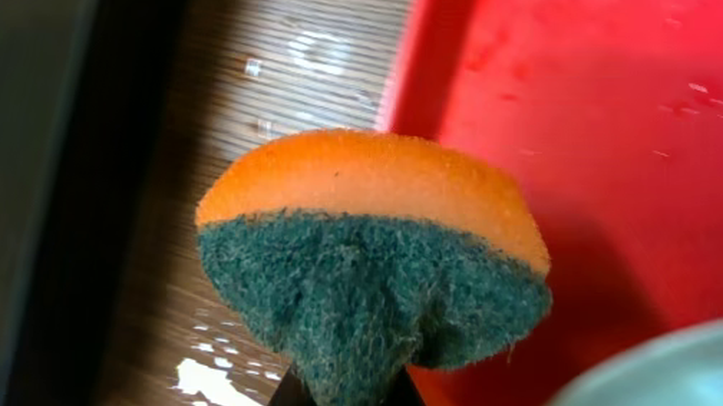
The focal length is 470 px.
The nearer to the camera, of the point at (x=601, y=19) and the point at (x=135, y=223), is the point at (x=601, y=19).
Seen from the camera, of the point at (x=656, y=266) and the point at (x=494, y=191) the further one is the point at (x=656, y=266).
The distance of the point at (x=494, y=191) from the point at (x=656, y=266) is about 7 centimetres.
The distance from the camera to the point at (x=169, y=205) is 17 centimetres.
Given the point at (x=696, y=188) and the point at (x=484, y=187), the farther one from the lens is the point at (x=696, y=188).
